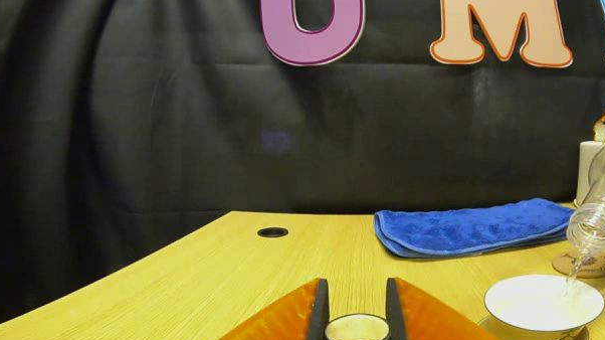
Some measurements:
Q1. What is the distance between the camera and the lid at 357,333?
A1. 10.4 centimeters.

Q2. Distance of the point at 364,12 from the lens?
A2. 58.5 centimeters.

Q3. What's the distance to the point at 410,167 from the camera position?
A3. 63.0 centimeters.

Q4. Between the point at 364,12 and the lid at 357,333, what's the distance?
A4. 65.9 centimeters.

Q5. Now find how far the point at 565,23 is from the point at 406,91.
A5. 44.4 centimeters.

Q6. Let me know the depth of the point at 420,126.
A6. 61.0 centimeters.

